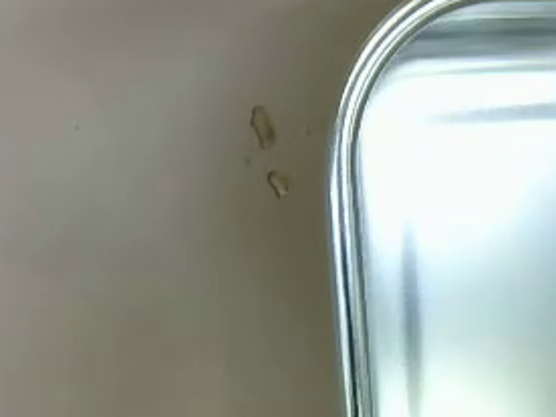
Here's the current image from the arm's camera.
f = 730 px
The distance between the lens and the point at x=41, y=415 is 191 mm.
A straight line from the point at x=385, y=7 to the point at x=544, y=371 would be 103 mm long.
From where the picture was taken, the point at x=385, y=7 is about 168 mm away.
